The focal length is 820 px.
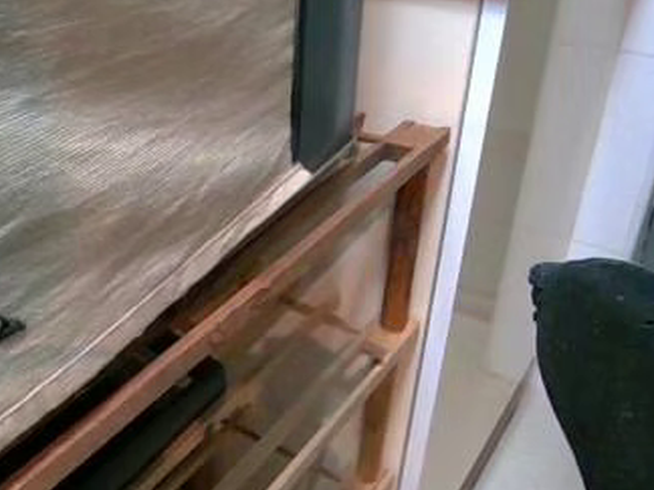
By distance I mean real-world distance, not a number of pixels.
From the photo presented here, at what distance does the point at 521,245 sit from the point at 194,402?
1.452ft

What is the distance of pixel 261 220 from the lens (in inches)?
16.60

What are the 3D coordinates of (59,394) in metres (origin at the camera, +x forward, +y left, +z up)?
(0.310, 0.104, -0.059)

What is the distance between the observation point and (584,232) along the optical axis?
1128mm

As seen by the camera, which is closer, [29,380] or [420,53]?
[29,380]

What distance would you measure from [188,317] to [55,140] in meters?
0.154

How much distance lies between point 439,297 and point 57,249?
47.4 centimetres

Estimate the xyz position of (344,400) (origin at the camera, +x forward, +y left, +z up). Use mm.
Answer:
(700, -12, -129)

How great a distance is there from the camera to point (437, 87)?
62.7 centimetres

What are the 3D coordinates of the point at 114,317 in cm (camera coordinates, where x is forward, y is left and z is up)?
(33.0, 8.8, -3.0)

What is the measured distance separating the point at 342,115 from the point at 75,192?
0.248 metres

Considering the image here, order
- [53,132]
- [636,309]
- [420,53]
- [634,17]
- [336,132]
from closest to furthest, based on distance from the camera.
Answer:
[636,309], [53,132], [336,132], [420,53], [634,17]

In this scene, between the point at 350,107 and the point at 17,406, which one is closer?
the point at 17,406

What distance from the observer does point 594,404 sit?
3.68 inches

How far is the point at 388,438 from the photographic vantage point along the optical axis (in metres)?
0.793

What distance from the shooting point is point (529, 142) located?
786mm

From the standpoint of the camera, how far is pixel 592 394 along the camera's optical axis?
9.4 cm

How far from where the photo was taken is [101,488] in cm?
49.7

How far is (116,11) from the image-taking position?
11.04 inches

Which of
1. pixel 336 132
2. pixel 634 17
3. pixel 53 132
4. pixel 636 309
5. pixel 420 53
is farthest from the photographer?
pixel 634 17

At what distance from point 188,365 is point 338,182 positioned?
20.9 cm

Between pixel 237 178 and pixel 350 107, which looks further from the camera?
pixel 350 107

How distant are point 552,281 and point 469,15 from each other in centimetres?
52.1
